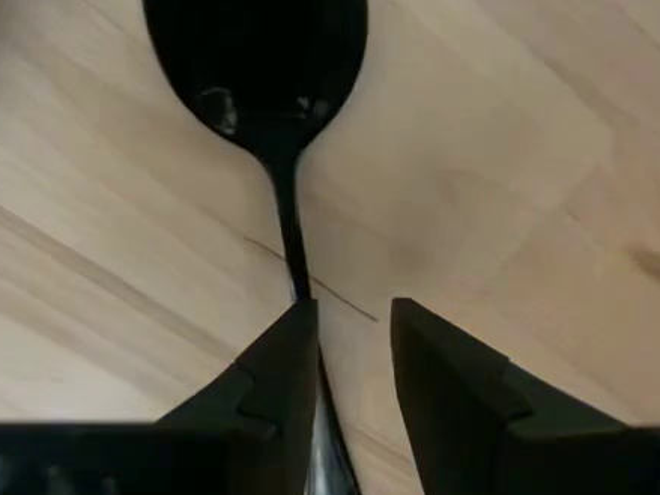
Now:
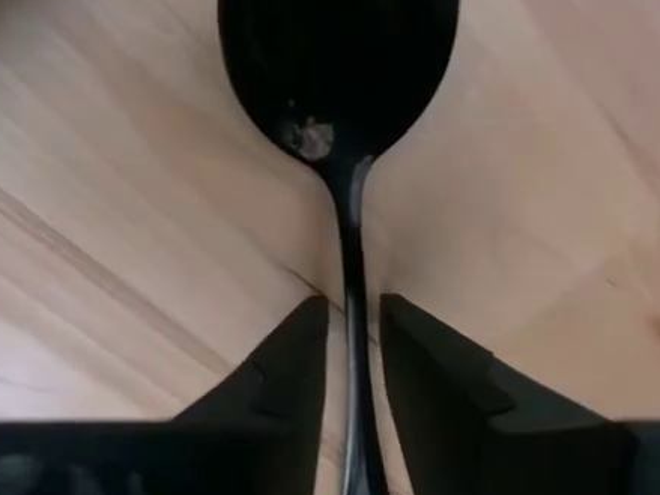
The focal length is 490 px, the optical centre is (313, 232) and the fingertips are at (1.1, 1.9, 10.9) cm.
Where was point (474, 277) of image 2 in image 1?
[434, 227]
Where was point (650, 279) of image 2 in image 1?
[618, 207]
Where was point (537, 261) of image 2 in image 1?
[496, 203]
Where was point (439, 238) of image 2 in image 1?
[392, 190]
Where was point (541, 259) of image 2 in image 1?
[500, 201]
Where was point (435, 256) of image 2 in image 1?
[391, 209]
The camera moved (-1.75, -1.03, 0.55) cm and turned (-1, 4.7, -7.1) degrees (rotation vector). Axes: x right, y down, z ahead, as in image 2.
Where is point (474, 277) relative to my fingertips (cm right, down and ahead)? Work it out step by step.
In image 1: (434, 227)
Lens distortion: small
Without the rotation = (434, 227) rotated by (1, -4.7, 7.1) degrees = (392, 231)
Disparity in x = 392 - 474 = -82 px
Pixels from centre = 392 - 313 = 79 px
Depth = (focal length * move right - pixels from centre * move ahead) / disparity = (490 * (-1.75) - 79 * 0.55) / (-82) = (-857.5 - 43.45) / (-82) = -900.95 / (-82) = 11.0 cm
Right of the camera = (x - centre x) * depth / focal length = (474 - 313) * 11.0 / 490 = 3.6 cm
Down from the camera = (y - centre y) * depth / focal length = (277 - 232) * 11.0 / 490 = 1.0 cm
From the fingertips = (right, down, depth) - fingertips = (3.6, 1.0, 11.0) - (1.1, 1.9, 10.9) = (2.5, -0.9, 0.1) cm
Between the fingers? maybe
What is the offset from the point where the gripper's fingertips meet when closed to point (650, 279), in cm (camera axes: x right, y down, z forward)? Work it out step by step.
In image 1: (618, 207)
Lens distortion: small
Without the rotation = (618, 207) rotated by (1, -4.7, 7.1) degrees = (566, 234)
Disparity in x = 566 - 650 = -84 px
Pixels from centre = 566 - 313 = 253 px
Depth = (focal length * move right - pixels from centre * move ahead) / disparity = (490 * (-1.75) - 253 * 0.55) / (-84) = (-857.5 - 139.15) / (-84) = -996.65 / (-84) = 11.9 cm
Right of the camera = (x - centre x) * depth / focal length = (650 - 313) * 11.9 / 490 = 8.2 cm
Down from the camera = (y - centre y) * depth / focal length = (279 - 232) * 11.9 / 490 = 1.1 cm
From the fingertips = (right, down, depth) - fingertips = (8.2, 1.1, 11.9) - (1.1, 1.9, 10.9) = (7.1, -0.8, 1.0) cm
Between the fingers? no
